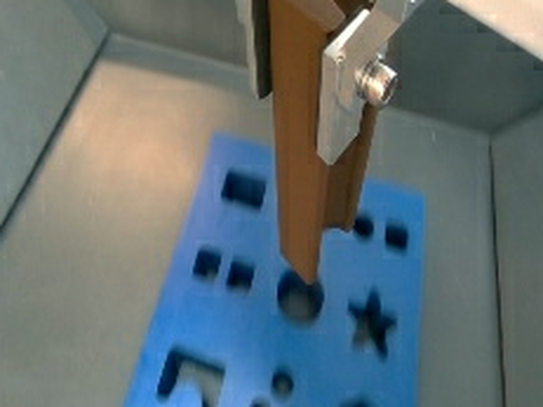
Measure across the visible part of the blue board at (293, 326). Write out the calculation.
Physical span ~ 22.8 cm
Endpoints: (162, 287), (417, 364)
Span in the image = sqrt((417 - 162)**2 + (364 - 287)**2) = 266 px
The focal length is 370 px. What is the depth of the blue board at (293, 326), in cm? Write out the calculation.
Distance from the camera = focal length * physical span / span in the image = 370 * 22.8 / 266 = 31.7 cm
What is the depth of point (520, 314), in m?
0.357
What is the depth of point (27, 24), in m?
0.443
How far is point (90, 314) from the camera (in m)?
0.368
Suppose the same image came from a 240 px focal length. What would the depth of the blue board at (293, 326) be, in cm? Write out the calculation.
Distance from the camera = focal length * physical span / span in the image = 240 * 22.8 / 266 = 20.6 cm
